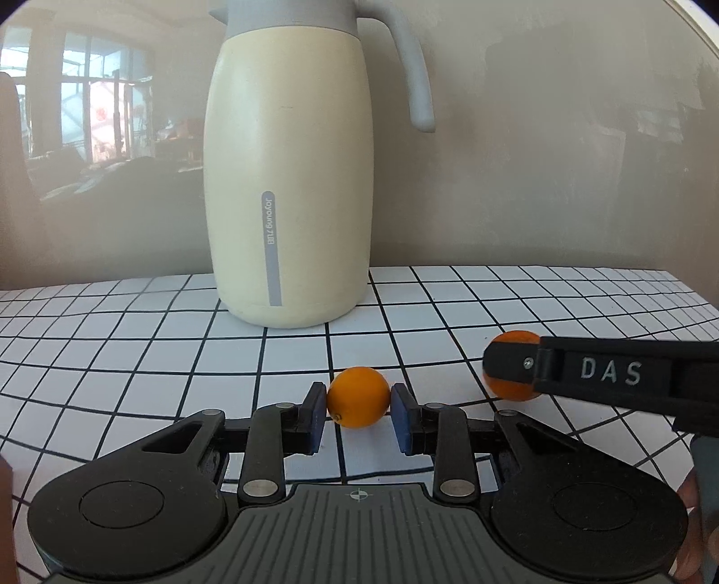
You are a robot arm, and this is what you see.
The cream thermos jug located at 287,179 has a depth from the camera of 194 mm.
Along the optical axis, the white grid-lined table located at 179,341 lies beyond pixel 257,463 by 161 mm.
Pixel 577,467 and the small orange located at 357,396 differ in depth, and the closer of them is pixel 577,467.
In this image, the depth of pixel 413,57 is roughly 184 mm.
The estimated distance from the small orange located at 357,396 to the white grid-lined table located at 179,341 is 163 mm.
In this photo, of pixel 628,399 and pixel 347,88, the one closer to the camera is pixel 628,399.
